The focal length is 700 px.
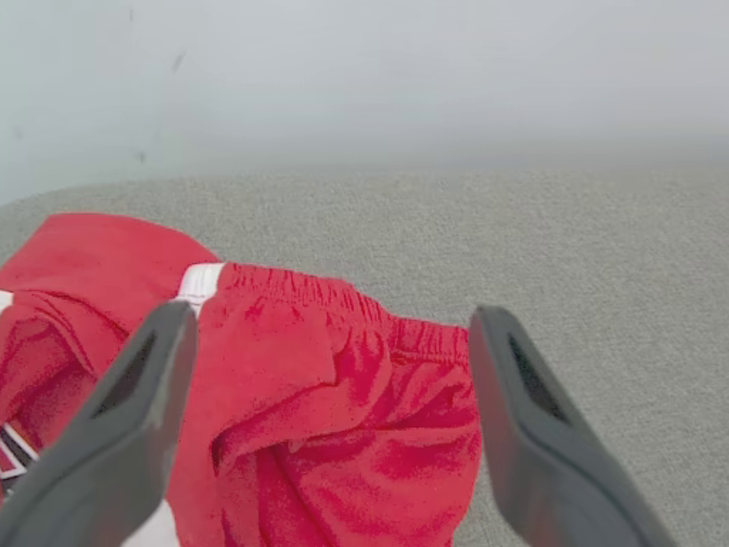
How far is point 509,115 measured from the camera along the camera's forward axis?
1.798 ft

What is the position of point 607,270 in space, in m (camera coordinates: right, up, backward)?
(0.138, 0.002, -0.404)

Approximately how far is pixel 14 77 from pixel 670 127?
1.635ft

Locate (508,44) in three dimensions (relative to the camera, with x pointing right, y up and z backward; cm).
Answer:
(10.2, 16.4, -50.5)

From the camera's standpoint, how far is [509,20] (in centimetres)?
49.2

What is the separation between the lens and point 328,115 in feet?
1.735

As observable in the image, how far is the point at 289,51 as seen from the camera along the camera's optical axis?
48.9 cm

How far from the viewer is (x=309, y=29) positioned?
1.569 feet

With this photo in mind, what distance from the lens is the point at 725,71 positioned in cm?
54.2

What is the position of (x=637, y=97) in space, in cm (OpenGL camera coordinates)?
(21.1, 13.7, -55.0)

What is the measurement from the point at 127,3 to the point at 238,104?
101 millimetres

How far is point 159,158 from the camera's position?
1.758 feet

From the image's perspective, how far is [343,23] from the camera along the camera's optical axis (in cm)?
47.8

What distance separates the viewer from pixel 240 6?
46.0cm
